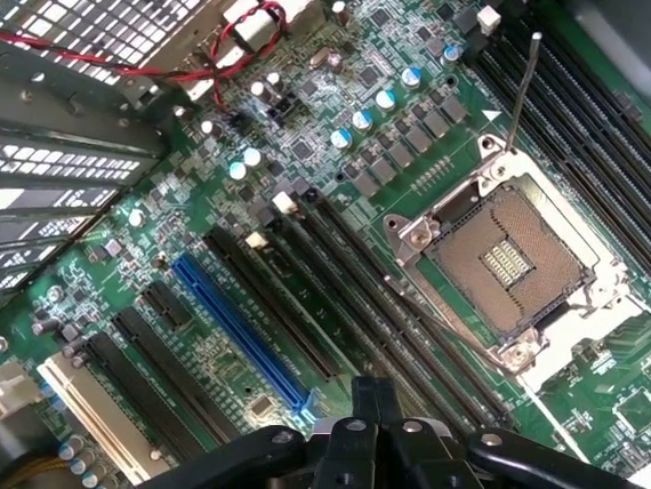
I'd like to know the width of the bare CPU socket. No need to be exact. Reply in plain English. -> Best guess: 2 inches.
